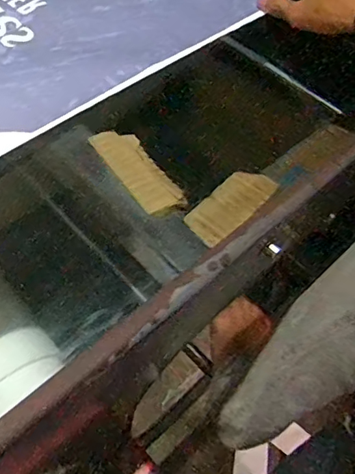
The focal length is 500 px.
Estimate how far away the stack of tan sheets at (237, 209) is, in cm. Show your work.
Edge pixels: (197, 236), (265, 175)
Actual size ≈ 7.3 cm
Size in the image = √((265 − 197)² + (236 − 175)²) = 91 px
Depth = focal length × actual size / size in the image = 500 × 7.3 / 91 = 40.1 cm
